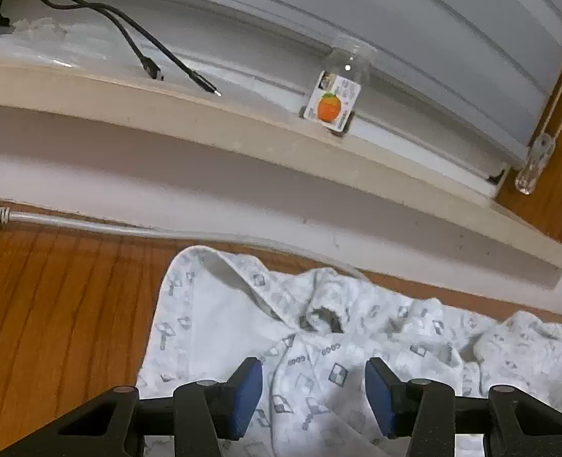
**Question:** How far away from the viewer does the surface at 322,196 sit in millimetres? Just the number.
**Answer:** 320

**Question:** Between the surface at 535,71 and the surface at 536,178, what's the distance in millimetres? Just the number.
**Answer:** 149

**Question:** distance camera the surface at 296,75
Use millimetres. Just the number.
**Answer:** 342

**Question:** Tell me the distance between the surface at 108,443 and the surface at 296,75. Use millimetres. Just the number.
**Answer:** 341

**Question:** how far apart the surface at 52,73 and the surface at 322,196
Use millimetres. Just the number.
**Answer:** 232

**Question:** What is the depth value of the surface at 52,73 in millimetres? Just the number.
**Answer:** 181

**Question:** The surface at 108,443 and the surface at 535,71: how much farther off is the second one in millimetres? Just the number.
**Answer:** 317

